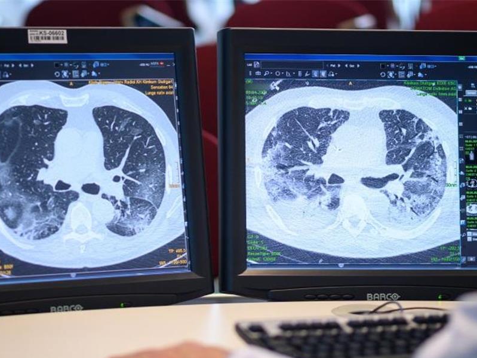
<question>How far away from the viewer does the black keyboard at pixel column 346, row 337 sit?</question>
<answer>about 1.58 metres</answer>
